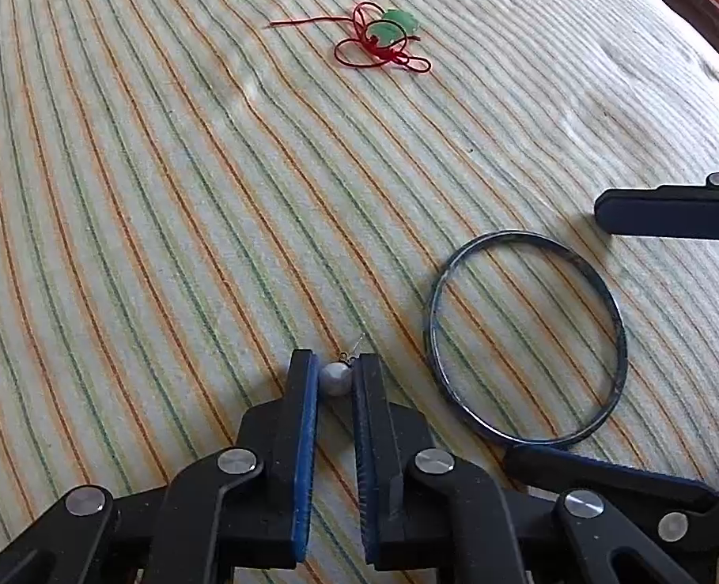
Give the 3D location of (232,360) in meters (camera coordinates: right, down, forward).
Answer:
(-0.032, 0.018, 0.122)

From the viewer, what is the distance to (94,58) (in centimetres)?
15.9

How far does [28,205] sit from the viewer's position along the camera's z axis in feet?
0.417

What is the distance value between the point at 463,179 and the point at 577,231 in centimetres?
4.6

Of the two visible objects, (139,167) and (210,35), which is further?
(210,35)

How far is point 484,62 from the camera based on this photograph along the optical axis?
19.4 centimetres

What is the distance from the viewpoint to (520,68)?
200 mm

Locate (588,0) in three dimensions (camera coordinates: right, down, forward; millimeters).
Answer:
(156, -187, 255)

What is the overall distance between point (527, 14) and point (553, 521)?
25.0cm

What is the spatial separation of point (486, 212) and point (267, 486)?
11.6cm

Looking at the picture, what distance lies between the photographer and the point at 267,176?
0.148 metres

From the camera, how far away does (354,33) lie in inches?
7.39

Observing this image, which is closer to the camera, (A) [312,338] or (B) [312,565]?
(B) [312,565]

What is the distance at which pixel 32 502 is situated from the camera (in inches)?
3.70

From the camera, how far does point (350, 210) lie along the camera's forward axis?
0.148 metres

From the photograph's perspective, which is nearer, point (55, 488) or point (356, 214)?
point (55, 488)

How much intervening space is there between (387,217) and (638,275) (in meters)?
0.097

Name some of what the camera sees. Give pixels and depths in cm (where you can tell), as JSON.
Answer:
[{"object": "blue bangle", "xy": [527, 338]}, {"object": "small pearl earring", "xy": [334, 379], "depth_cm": 12.1}, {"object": "striped cloth", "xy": [92, 220], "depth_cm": 13.0}, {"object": "red-corded green pendant", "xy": [384, 34], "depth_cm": 18.6}]
